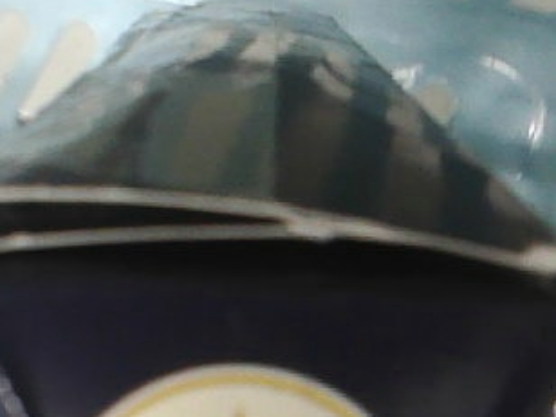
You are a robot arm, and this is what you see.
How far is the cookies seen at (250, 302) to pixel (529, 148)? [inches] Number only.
6.5

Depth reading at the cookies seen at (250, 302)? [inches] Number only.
2.4

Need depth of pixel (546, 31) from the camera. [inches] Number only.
8.1

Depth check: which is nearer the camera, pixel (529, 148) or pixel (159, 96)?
pixel (159, 96)

